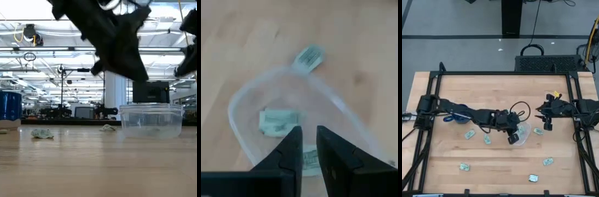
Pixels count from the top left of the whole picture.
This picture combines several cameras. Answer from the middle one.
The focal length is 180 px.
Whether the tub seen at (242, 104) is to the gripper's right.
Nope.
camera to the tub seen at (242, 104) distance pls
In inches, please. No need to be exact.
8in.
